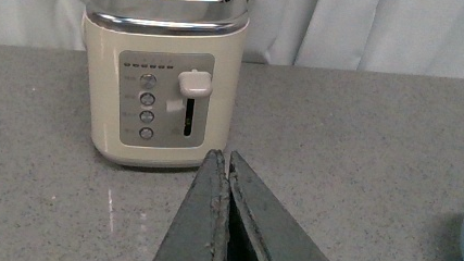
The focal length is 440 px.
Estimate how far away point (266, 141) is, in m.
0.528
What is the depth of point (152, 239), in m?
0.399
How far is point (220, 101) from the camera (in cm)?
41.7
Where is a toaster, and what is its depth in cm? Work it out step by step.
Pixel: (166, 19)
Edges: (87, 53), (241, 53)
Size in pixels = 241 − 87 = 154 px
True size ≈ 14.1 cm
Distance from the camera = focal length × true size / size in pixels = 440 × 14.1 / 154 = 40.3 cm
